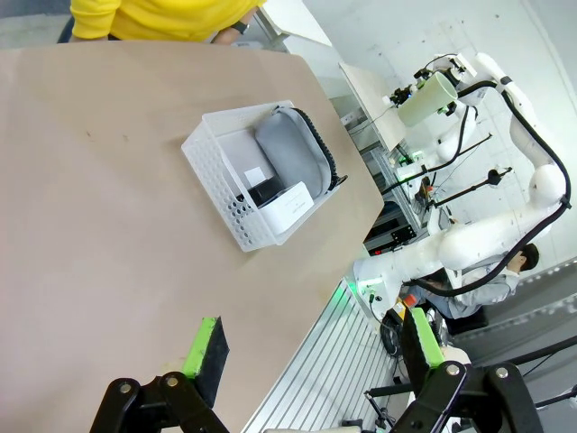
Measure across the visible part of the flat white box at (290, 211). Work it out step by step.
True size ≈ 4.7 cm
Edge pixels: (280, 196), (297, 220)
Size in the image = sqrt((297 - 280)^2 + (220 - 196)^2) = 29 px
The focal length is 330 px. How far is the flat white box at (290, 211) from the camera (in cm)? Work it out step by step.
Depth = focal length * true size / size in the image = 330 * 4.7 / 29 = 53.5 cm
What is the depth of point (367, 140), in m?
2.12
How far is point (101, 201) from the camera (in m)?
0.34
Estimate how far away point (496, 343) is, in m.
2.08
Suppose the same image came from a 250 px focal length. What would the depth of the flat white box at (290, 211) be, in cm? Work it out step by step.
Depth = focal length * true size / size in the image = 250 * 4.7 / 29 = 40.5 cm
